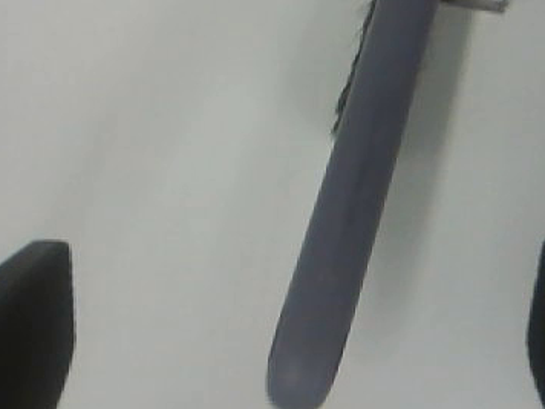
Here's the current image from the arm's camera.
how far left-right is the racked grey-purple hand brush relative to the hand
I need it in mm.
right by 39mm
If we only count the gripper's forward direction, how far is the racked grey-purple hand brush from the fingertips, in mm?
about 209mm
